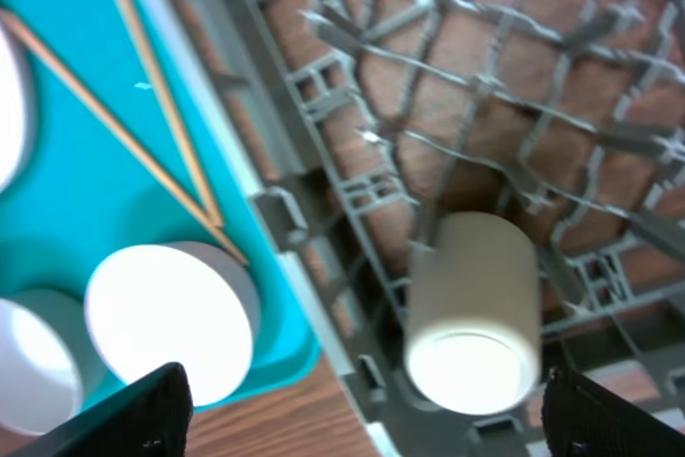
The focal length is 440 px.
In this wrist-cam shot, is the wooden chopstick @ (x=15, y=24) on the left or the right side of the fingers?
Left.
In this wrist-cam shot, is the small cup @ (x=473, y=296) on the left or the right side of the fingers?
Right.
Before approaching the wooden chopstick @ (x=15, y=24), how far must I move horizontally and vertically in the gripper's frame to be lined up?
24.1 cm left / 7.6 cm up.
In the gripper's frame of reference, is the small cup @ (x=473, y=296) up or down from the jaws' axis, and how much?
3.4 cm down.
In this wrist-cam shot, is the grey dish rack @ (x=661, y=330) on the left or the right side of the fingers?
Right.
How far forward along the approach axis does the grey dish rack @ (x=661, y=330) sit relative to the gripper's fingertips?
Approximately 11.8 cm.
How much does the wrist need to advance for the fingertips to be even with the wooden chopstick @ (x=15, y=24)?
Approximately 25.3 cm.
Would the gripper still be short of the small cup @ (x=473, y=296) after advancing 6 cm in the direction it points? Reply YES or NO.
YES.
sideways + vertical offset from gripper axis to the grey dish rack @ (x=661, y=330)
15.9 cm right / 7.5 cm down.
